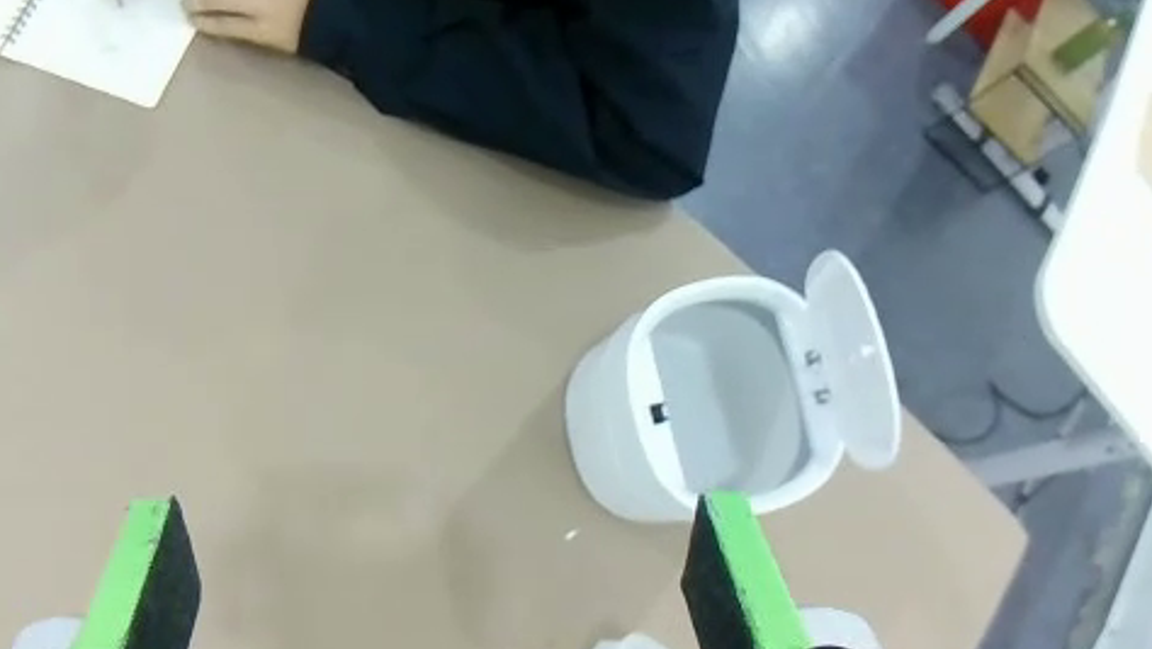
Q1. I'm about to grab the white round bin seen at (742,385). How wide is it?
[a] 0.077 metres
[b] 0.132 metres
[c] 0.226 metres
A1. b

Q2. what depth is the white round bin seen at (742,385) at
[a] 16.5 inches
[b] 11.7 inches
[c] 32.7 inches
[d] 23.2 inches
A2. d

